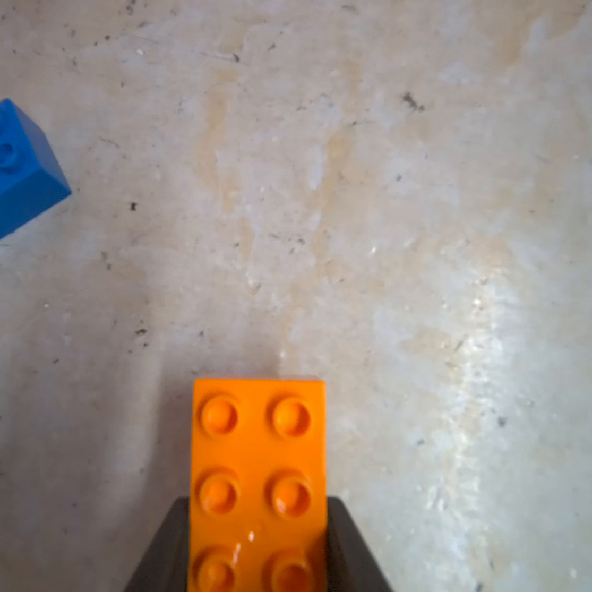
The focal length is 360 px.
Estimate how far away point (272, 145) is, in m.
0.140
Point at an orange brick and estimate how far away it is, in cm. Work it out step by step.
Location: (258, 498)
Edge pixels: (190, 508), (326, 508)
Size in the image = 326 - 190 = 136 px
Real size: about 3.1 cm
Depth = focal length * real size / size in the image = 360 * 3.1 / 136 = 8.2 cm
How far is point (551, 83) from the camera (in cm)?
13.5
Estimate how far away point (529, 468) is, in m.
0.117
